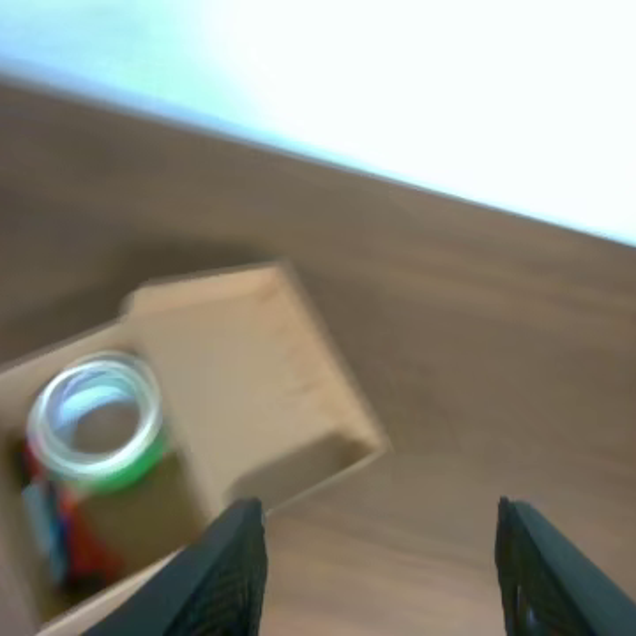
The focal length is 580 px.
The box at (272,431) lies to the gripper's left.
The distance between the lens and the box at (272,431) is 0.486 metres.
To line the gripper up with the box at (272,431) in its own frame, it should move 0.096 metres to the left and 0.220 metres down.
